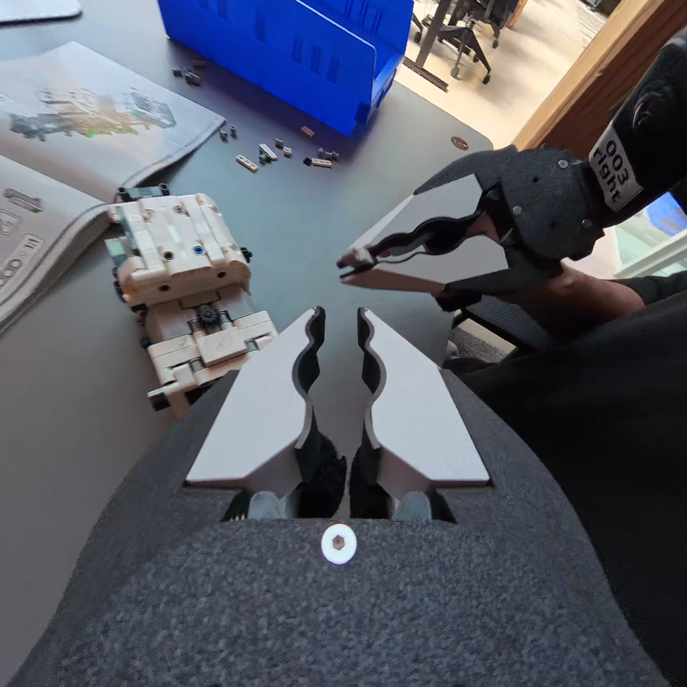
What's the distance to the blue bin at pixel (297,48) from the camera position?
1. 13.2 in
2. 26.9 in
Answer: 1
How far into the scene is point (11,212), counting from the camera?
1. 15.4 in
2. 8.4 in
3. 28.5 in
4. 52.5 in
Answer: 2
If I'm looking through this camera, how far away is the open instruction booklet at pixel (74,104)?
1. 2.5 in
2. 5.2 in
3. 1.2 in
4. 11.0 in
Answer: 4
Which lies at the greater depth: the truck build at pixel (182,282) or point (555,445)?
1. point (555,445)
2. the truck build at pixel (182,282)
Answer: 1
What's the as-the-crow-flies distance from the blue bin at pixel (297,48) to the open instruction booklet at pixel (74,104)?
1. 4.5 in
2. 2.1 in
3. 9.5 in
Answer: 3
